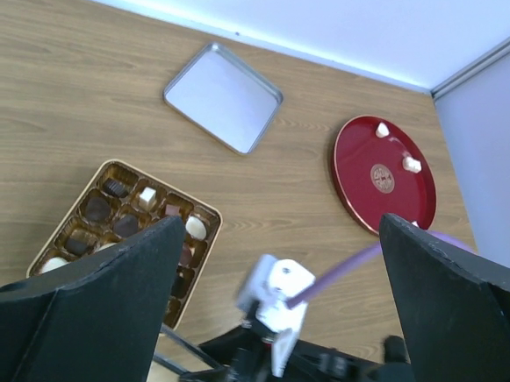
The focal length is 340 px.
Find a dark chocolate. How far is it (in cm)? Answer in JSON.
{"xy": [98, 210], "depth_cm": 44.8}
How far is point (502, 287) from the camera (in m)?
0.07
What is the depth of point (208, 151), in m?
0.59
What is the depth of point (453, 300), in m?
0.09
